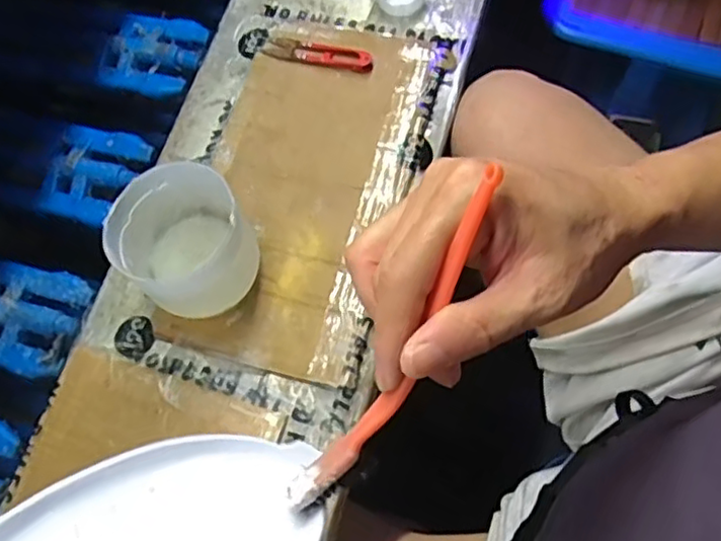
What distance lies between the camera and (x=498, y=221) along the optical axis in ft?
0.817

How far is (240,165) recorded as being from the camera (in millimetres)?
559

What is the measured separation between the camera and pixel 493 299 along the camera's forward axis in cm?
25.3

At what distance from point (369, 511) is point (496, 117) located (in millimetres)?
363

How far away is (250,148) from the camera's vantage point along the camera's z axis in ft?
1.853

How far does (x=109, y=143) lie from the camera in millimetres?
624

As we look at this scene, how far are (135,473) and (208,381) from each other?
21.8 cm

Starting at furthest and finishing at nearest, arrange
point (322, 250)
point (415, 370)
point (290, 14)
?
point (290, 14) → point (322, 250) → point (415, 370)

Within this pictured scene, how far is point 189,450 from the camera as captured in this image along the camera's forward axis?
300mm

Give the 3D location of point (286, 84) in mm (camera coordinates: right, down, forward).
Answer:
(-65, -163, 581)

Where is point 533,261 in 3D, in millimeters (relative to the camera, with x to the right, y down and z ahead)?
(67, -3, 256)

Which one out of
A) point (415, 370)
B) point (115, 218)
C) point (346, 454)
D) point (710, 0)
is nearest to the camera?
point (415, 370)

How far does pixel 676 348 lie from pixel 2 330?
54.5cm

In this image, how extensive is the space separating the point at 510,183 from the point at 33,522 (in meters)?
0.221

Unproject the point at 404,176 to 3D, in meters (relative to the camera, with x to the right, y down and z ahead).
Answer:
(0.036, -0.077, 0.543)

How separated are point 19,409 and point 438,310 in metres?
0.707

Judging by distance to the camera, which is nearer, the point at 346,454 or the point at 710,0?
the point at 346,454

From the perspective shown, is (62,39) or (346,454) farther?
(62,39)

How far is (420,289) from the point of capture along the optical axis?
0.253m

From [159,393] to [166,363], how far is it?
0.97 inches

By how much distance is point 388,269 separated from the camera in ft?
0.848

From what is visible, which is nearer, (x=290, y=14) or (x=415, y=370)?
(x=415, y=370)

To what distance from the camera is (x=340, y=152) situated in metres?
0.556
